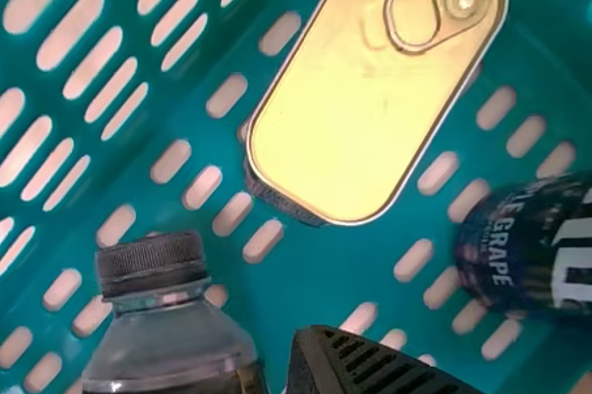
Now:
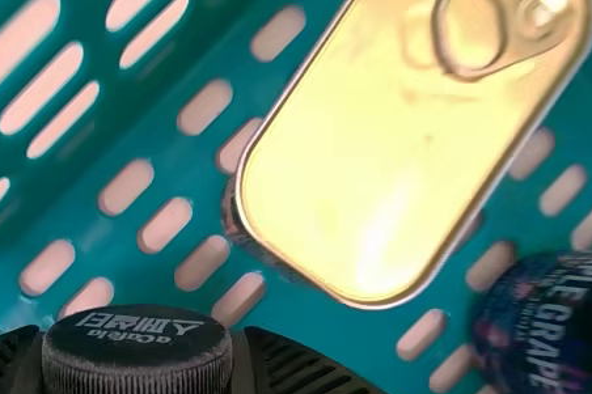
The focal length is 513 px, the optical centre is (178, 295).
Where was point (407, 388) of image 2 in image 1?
[406, 305]
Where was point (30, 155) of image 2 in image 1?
[103, 137]
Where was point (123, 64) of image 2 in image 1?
[164, 68]
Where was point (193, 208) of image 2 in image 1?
[222, 173]
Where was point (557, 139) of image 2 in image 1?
[518, 95]
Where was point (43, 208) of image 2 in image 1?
[111, 181]
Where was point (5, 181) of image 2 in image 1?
[87, 158]
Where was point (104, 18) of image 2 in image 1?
[150, 37]
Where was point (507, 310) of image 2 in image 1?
[476, 231]
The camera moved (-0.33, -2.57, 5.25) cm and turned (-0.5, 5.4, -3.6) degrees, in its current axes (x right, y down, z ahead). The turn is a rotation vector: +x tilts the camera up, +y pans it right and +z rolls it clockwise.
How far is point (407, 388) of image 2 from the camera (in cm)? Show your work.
Match in image 1: (406, 305)
Lens distortion: small
With the camera's turn undone = (406, 305) rotated by (0.5, -5.4, 3.6) degrees = (349, 313)
Parallax in y = 313 − 388 = -75 px
Pixels from centre = 313 − 295 = 18 px
Depth = (focal length × move down − pixels from centre × move ahead) / parallax = (513 × (-2.57) − 18 × 5.25) / (-75) = (-1318.41 − 94.5) / (-75) = -1412.91 / (-75) = 18.8 cm
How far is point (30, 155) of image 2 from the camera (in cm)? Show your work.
Match in image 1: (103, 137)
Lens distortion: small
With the camera's turn undone = (103, 137) rotated by (0.5, -5.4, 3.6) degrees = (63, 123)
Parallax in x = 63 − 30 = 33 px
Pixels from centre = 63 − 178 = -115 px
Depth = (focal length × move right − pixels from centre × move ahead) / parallax = (513 × (-0.33) − (-115) × 5.25) / 33 = (-169.29 − (-603.75)) / 33 = 434.46 / 33 = 13.2 cm
